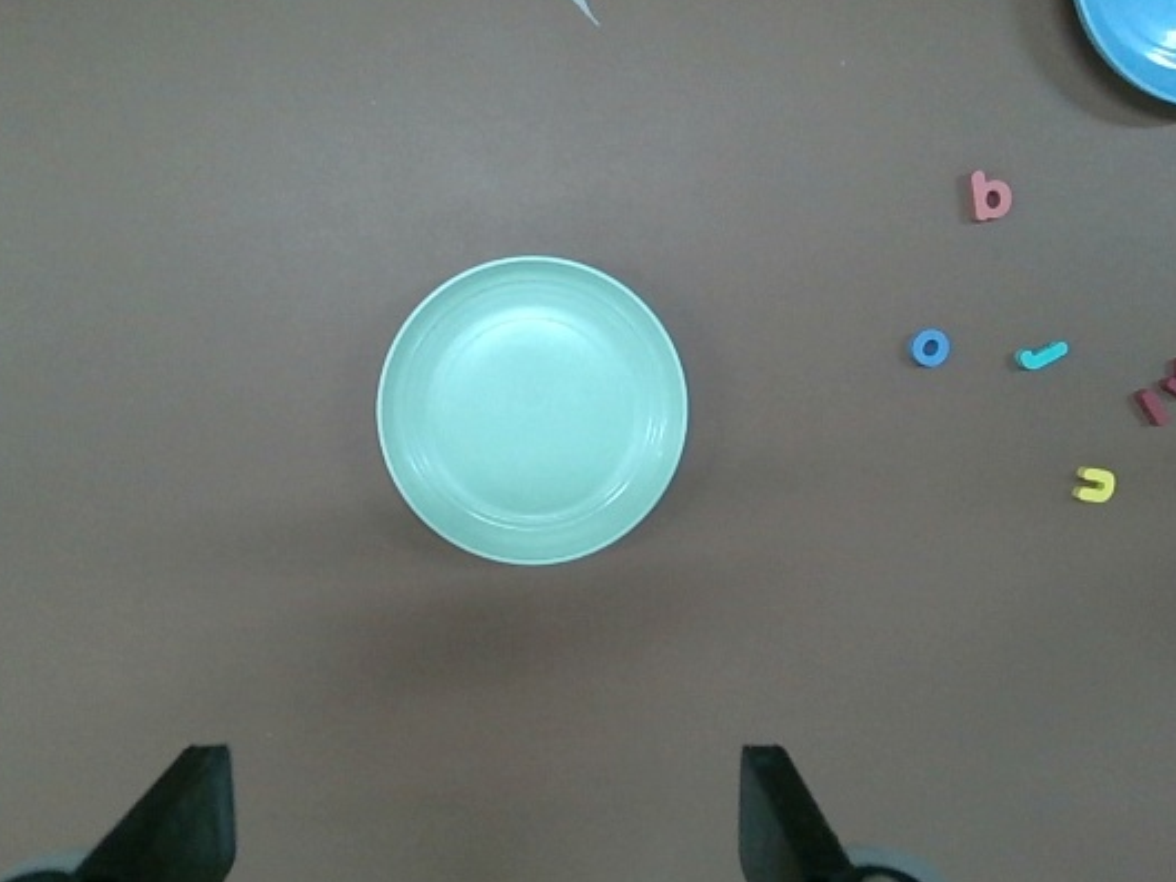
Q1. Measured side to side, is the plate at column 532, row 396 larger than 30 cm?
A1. no

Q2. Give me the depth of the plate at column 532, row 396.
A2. 57 cm

